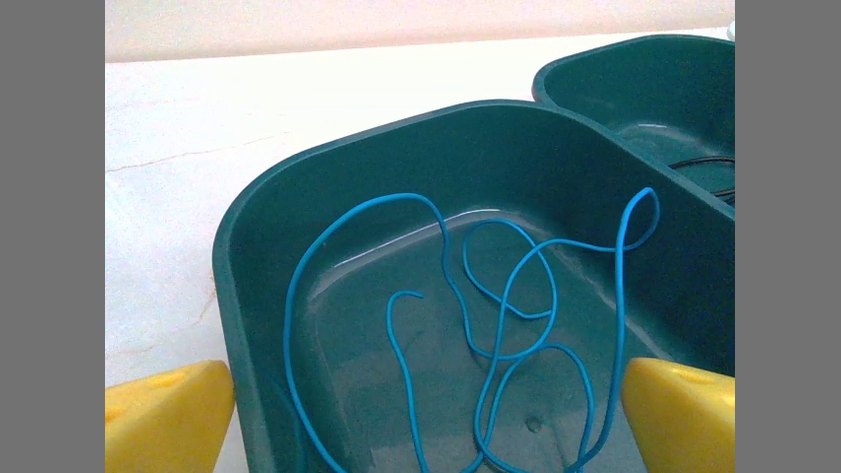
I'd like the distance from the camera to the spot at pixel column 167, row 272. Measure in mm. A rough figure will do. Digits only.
198
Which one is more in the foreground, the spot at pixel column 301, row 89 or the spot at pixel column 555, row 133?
spot at pixel column 555, row 133
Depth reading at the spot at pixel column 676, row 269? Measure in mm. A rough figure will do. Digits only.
140
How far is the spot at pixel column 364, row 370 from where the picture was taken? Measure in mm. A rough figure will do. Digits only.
159
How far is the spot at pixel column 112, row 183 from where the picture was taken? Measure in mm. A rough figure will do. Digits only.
248
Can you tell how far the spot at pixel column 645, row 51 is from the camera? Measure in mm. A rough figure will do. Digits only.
249
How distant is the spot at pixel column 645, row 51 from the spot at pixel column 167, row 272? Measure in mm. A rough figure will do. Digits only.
314
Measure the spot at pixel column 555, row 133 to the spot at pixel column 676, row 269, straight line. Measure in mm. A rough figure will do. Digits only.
70
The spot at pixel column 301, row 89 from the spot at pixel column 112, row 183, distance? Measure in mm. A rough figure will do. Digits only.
160
